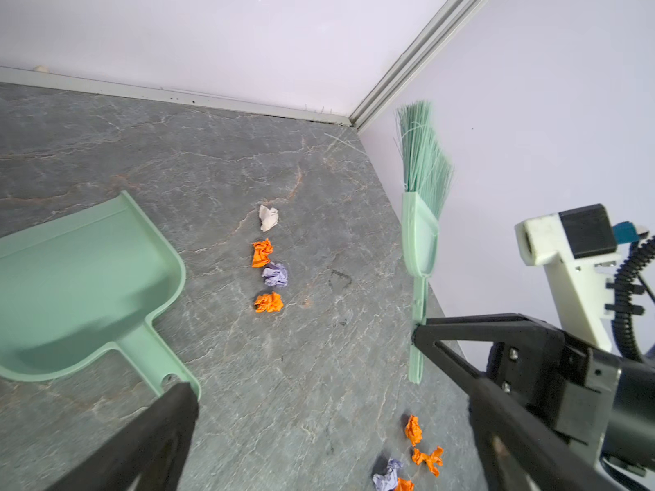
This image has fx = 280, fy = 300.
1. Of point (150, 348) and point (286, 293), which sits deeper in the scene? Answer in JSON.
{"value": "point (286, 293)"}
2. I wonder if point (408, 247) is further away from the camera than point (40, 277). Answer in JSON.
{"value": false}
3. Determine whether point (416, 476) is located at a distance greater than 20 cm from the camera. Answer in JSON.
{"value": true}
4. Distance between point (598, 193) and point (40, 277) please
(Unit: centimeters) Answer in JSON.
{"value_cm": 71.1}
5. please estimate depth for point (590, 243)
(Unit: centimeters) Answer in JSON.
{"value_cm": 17.7}
